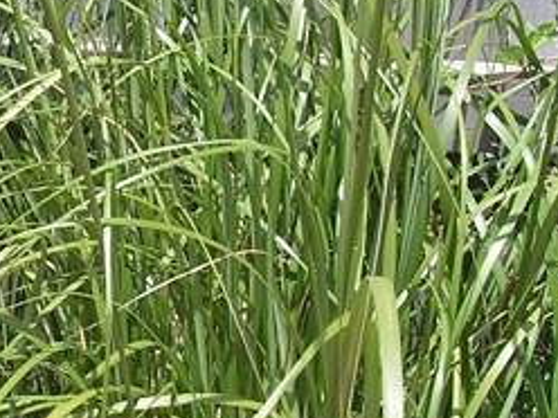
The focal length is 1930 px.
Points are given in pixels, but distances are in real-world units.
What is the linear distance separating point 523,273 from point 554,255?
0.12 meters

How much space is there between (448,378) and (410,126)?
0.95 feet

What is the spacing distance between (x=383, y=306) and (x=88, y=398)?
41 centimetres

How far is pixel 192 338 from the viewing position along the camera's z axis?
2088 millimetres

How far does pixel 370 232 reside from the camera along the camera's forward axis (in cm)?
225

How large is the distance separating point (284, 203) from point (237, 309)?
0.69 feet

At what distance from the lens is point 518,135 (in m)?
2.33

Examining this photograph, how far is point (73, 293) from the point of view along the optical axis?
6.99 ft

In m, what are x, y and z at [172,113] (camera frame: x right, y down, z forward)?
(-0.13, -0.12, 2.35)

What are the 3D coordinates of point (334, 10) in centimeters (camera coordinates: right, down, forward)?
(6, -21, 204)

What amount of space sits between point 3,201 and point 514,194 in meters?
0.63

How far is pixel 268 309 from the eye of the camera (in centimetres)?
205

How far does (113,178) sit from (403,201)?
1.17ft

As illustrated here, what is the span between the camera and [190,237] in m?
2.04

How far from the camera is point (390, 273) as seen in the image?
194 centimetres

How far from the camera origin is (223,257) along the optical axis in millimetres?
2017

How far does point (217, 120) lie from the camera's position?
7.19ft

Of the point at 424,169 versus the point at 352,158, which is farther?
the point at 424,169

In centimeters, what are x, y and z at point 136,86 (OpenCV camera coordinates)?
(-17, -15, 229)
